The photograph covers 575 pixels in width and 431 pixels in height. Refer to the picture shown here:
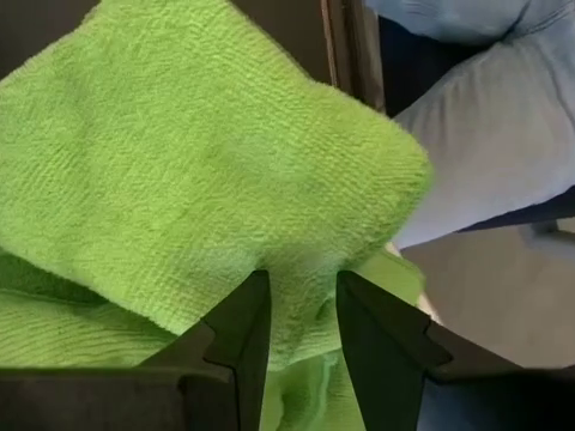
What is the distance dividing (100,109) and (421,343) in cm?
10.1

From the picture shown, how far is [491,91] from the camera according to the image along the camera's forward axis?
0.26 metres

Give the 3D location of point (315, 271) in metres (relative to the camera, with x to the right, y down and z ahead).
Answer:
(0.007, 0.015, 0.105)

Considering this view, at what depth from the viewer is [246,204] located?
0.346ft

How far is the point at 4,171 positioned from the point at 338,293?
0.10 m

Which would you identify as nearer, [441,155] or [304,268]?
[304,268]

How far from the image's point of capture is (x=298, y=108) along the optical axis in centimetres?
10.0

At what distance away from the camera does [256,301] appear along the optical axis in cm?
8.3

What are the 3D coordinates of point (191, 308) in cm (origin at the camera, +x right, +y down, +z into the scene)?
(-2.7, 2.6, 10.6)

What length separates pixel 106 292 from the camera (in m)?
0.11

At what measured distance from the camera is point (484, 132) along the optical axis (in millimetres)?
261

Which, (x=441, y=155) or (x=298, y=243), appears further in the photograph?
(x=441, y=155)

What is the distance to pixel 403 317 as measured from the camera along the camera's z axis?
0.08m

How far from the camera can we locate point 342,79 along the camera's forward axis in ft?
0.65

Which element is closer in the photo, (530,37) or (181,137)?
(181,137)

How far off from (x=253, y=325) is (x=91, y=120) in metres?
0.08
